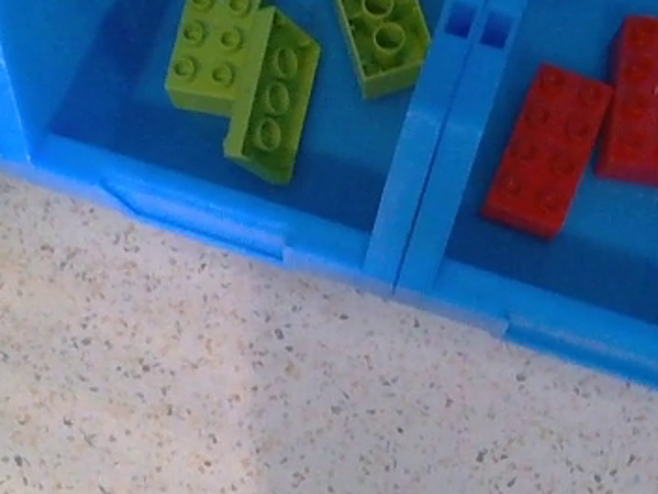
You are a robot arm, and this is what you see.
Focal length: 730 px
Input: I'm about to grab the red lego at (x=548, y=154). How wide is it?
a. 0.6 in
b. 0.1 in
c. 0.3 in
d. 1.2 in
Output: d. 1.2 in
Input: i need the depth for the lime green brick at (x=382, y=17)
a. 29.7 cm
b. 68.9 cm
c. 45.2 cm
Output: a. 29.7 cm
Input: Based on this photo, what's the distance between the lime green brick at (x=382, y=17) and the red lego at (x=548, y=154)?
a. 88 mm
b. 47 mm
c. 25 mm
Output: a. 88 mm
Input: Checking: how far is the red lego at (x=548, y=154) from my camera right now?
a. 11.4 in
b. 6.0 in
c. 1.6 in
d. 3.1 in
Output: a. 11.4 in
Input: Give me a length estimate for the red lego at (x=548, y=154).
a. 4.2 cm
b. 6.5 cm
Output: b. 6.5 cm
